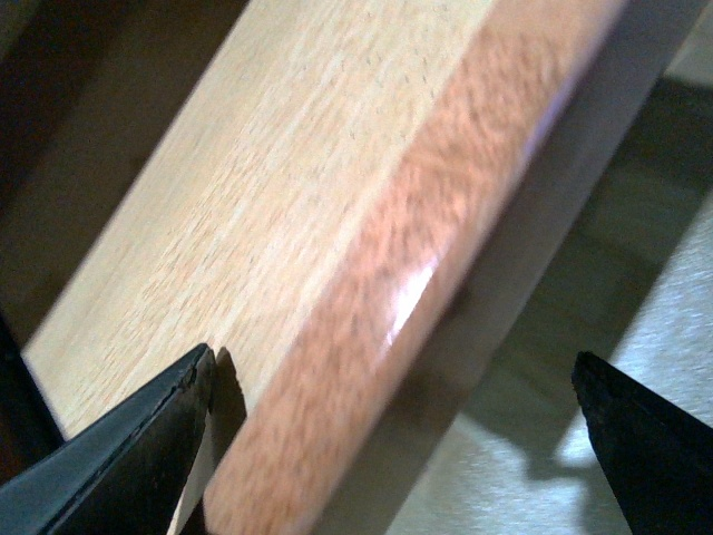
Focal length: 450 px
[request] If you measured from the camera, would the spot at pixel (410,235) or the spot at pixel (210,195) be closer?
[reply] The spot at pixel (410,235)
[request] whats closer to the camera the spot at pixel (97,359) or the spot at pixel (404,91)
[reply] The spot at pixel (404,91)
[request] Estimate how far from the lens the spot at pixel (549,139) is.
[reply] 67mm
[request] What's the camera depth reading for the spot at pixel (148,309)?
[reply] 129mm
